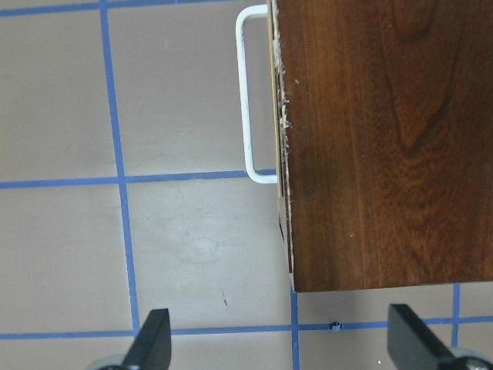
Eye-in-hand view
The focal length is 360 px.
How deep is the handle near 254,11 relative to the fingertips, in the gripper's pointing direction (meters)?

0.192 m

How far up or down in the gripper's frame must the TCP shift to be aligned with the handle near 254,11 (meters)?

0.198 m up

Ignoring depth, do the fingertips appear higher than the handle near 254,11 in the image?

no

